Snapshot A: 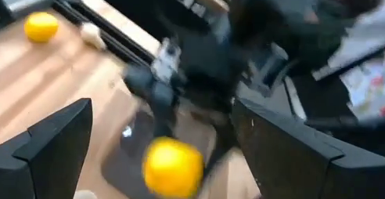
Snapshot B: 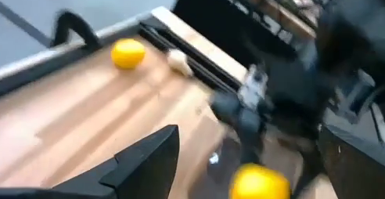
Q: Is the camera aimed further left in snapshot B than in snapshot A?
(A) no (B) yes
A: B
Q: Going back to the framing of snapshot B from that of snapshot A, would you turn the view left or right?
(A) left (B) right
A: A
